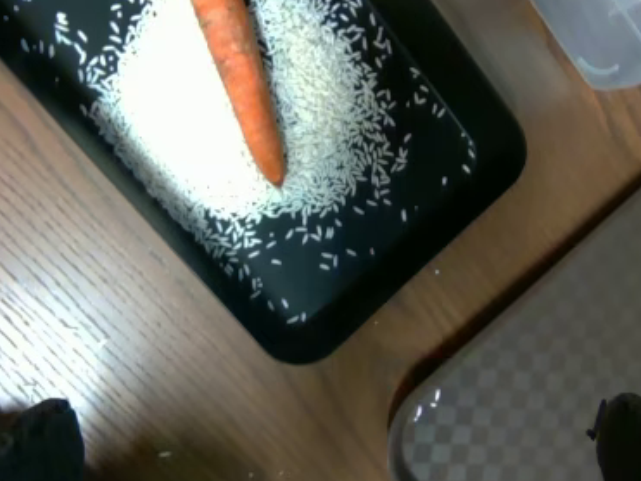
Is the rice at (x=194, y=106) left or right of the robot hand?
left

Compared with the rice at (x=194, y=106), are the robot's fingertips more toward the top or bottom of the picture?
bottom

